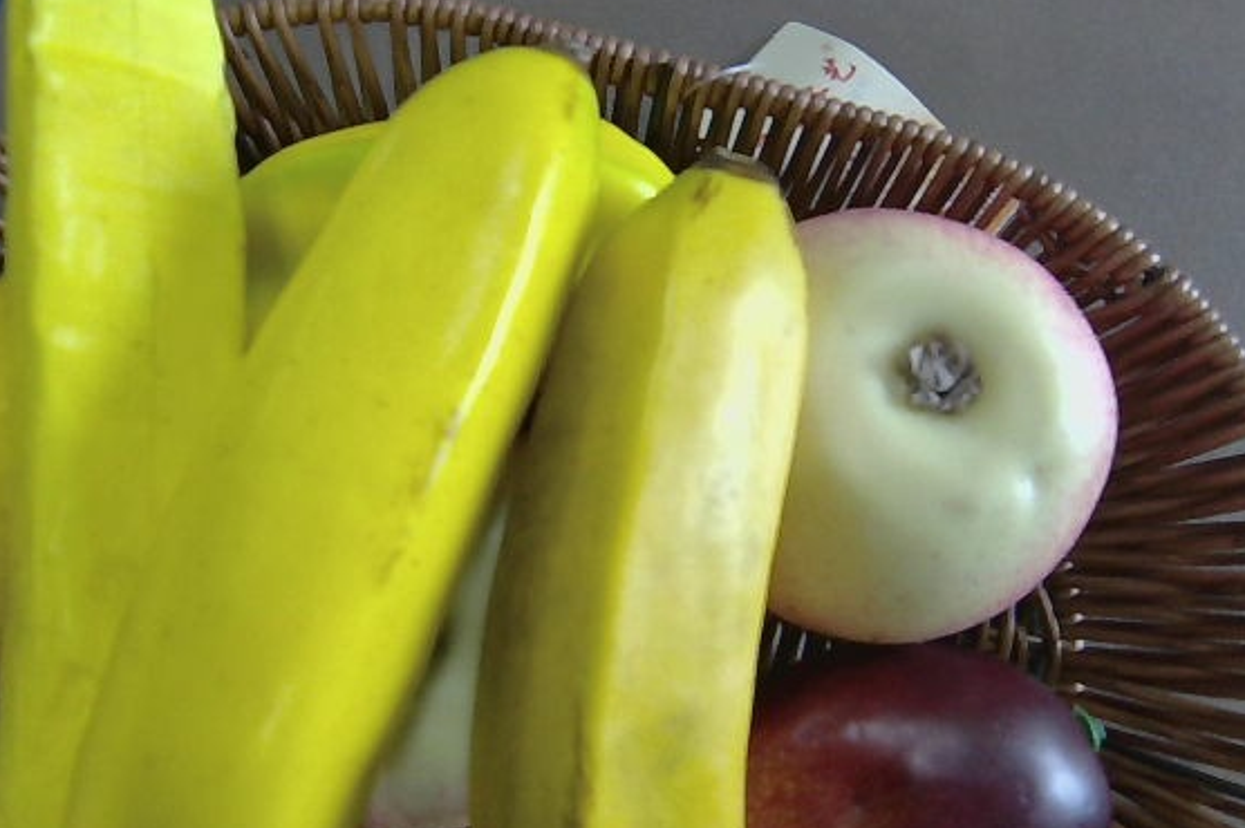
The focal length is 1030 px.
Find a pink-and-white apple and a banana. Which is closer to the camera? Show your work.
Pink-and-white apple: at (959, 408), depth ≈ 16.7 cm
Banana: at (650, 468), depth ≈ 13.2 cm
Compare the depths: 13.2 < 16.7
Closer to the camera: banana
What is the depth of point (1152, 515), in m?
0.22
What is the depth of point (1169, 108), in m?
0.25
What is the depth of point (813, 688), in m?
0.19
